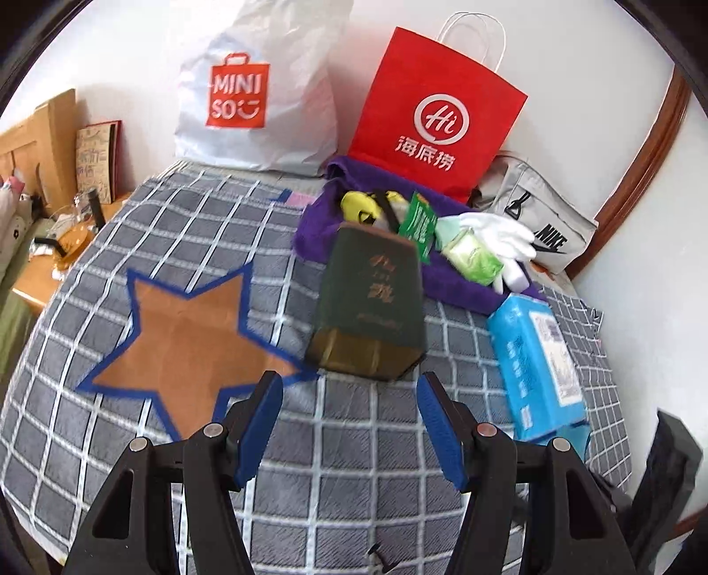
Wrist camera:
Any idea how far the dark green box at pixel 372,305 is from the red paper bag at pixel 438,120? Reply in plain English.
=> In the real scene, the dark green box at pixel 372,305 and the red paper bag at pixel 438,120 are separated by 33.0 cm, point to point.
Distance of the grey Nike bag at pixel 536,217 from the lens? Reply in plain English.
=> The picture puts the grey Nike bag at pixel 536,217 at a depth of 41.2 cm.
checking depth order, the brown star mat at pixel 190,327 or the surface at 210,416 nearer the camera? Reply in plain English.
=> Between the brown star mat at pixel 190,327 and the surface at 210,416, the one closer to the camera is the surface at 210,416.
